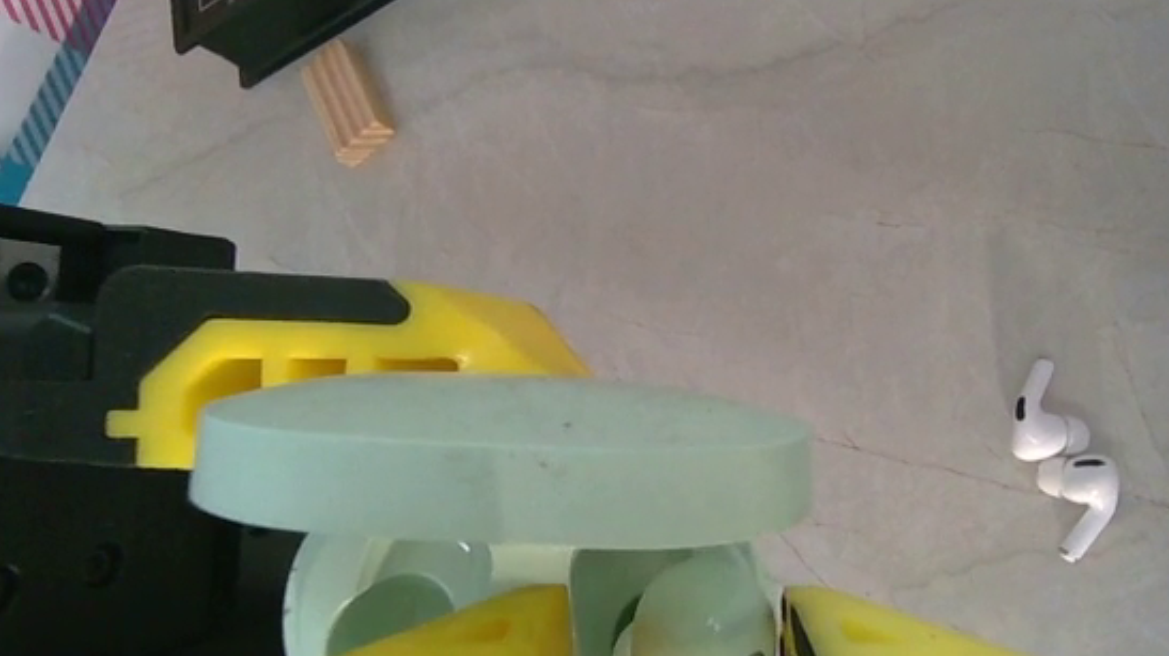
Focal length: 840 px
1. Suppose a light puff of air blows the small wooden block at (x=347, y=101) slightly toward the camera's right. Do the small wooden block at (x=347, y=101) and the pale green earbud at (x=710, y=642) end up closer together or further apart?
closer together
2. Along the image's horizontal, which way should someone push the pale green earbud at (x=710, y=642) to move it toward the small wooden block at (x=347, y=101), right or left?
left
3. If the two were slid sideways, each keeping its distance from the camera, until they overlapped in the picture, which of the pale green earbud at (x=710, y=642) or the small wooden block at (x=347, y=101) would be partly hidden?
the small wooden block
